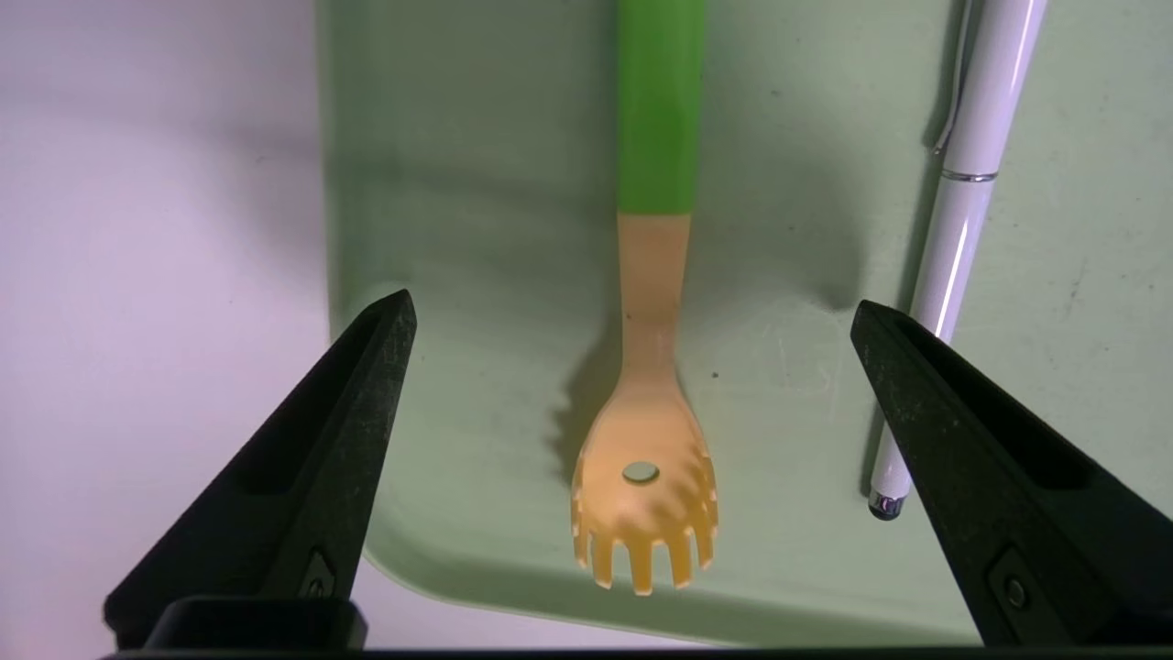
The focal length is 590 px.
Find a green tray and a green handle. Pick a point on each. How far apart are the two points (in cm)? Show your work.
Green tray: at (470, 83), depth ≈ 11.4 cm
Green handle: at (653, 138), depth ≈ 10.5 cm
Gap in the image plane ≈ 3.7 cm
Depth gap = 11.4 − 10.5 = 0.9 cm
Distance = √(gap in the image plane² + depth gap²) = √(3.7² + 0.9²) = 3.8 cm
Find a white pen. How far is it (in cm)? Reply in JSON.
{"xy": [942, 294], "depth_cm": 12.2}
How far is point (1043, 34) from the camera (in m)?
0.104
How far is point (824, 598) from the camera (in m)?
0.182
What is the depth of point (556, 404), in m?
0.151
